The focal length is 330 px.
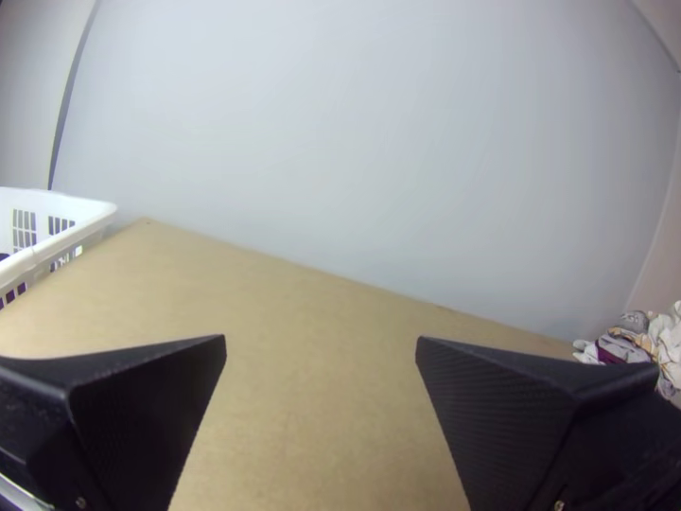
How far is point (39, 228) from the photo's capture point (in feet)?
1.334

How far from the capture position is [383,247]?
2.283ft

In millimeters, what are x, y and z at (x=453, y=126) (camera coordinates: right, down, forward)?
(243, -274, 628)

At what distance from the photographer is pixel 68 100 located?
0.515 meters

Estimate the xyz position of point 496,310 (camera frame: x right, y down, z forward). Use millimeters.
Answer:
(409, 142, 778)

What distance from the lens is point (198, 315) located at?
0.319m

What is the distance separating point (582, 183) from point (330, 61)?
712mm

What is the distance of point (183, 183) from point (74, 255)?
340 millimetres

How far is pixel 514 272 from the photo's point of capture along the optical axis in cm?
75.0

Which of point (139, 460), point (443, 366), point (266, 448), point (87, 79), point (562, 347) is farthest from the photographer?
point (562, 347)

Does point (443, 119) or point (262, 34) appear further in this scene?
point (443, 119)

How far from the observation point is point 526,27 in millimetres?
557

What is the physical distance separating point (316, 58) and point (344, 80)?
0.244ft

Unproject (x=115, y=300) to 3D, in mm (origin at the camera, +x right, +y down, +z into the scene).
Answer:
(-232, 46, 279)

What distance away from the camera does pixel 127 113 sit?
55.3 cm

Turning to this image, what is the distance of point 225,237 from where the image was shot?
25.79 inches

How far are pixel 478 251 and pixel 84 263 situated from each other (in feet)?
2.482

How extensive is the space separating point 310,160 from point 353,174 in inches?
3.53

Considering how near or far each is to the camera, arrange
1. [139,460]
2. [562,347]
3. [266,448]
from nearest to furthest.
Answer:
[139,460]
[266,448]
[562,347]

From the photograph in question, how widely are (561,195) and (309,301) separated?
2.309ft

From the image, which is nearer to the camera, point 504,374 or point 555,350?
point 504,374

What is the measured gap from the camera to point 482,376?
0.071 metres

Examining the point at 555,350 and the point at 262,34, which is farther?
the point at 555,350
